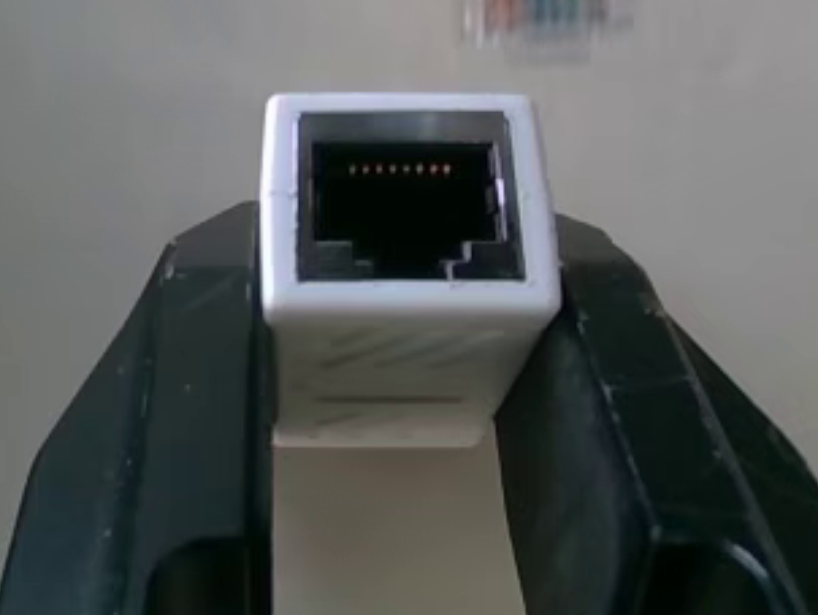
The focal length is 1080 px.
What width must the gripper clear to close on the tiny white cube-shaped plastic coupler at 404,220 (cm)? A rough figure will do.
roughly 2 cm
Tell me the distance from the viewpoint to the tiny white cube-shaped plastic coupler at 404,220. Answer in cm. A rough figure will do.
roughly 8 cm
